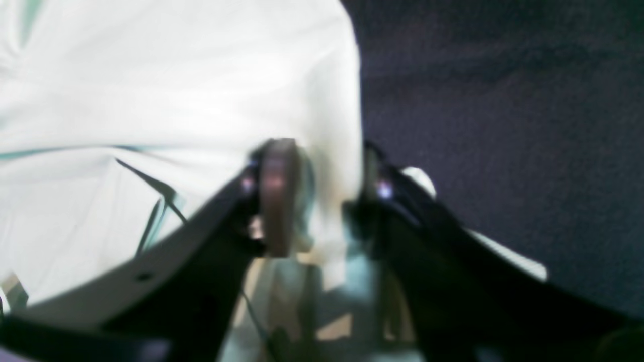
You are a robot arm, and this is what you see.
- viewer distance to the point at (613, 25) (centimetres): 11
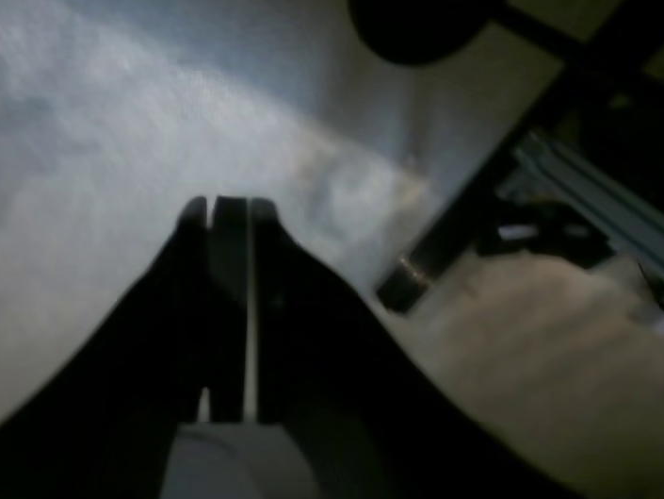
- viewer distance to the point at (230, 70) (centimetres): 24
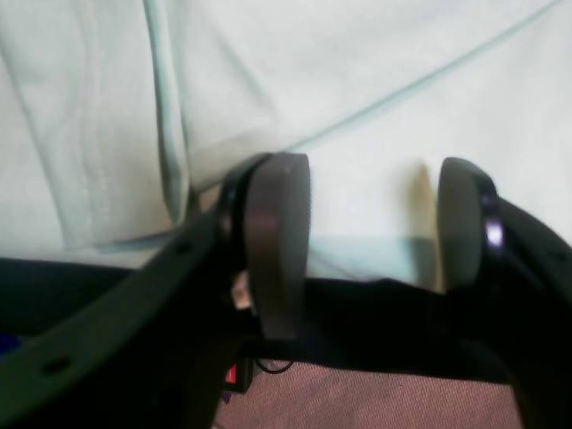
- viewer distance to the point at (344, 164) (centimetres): 12
